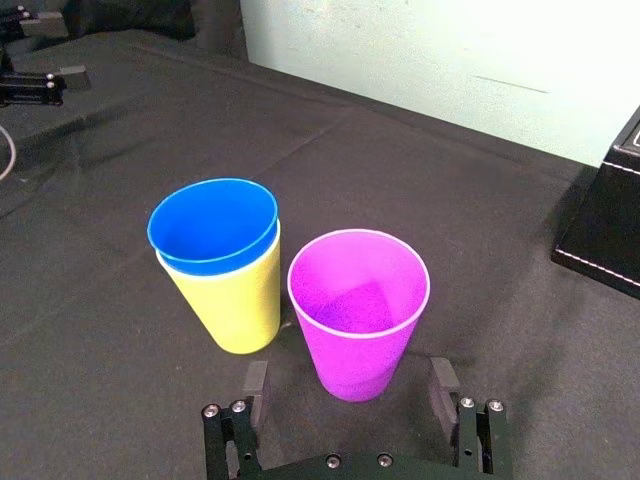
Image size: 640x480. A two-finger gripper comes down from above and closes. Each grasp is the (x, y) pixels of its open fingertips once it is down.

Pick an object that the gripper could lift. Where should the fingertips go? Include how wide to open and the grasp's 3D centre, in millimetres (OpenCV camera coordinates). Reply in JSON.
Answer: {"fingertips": [[145, 282], [300, 236]], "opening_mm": 84, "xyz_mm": [-52, 6, 211]}

